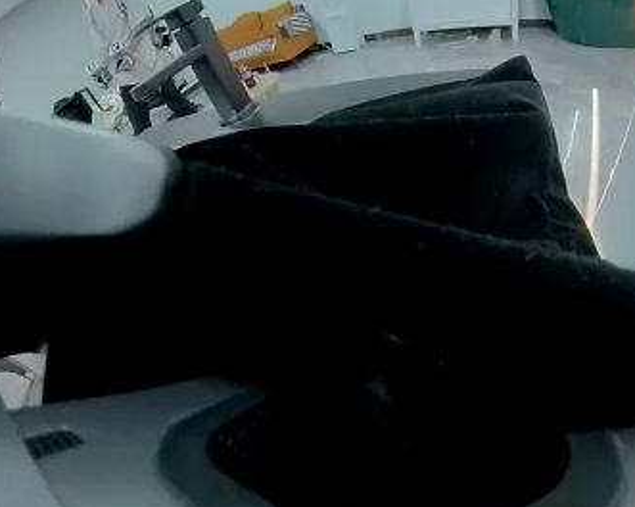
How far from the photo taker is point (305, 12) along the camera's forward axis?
9.322 ft

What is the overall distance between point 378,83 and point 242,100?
0.23 meters

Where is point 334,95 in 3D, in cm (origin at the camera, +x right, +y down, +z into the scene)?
(1.6, -20.7, 34.6)

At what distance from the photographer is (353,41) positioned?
273.8 centimetres

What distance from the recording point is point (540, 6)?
164.1 centimetres

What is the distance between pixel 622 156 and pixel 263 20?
382.3cm

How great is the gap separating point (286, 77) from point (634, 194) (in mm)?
3316

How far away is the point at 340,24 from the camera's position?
262.9 cm

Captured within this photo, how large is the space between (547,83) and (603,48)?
1.02 meters

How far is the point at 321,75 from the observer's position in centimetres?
258.0

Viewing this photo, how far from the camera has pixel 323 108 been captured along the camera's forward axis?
13.31 inches

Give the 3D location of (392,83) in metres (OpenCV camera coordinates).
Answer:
(0.084, -0.206, 0.303)

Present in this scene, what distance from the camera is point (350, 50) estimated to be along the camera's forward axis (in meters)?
2.82

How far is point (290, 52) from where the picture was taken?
9.813 ft

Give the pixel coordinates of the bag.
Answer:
(409, 216)
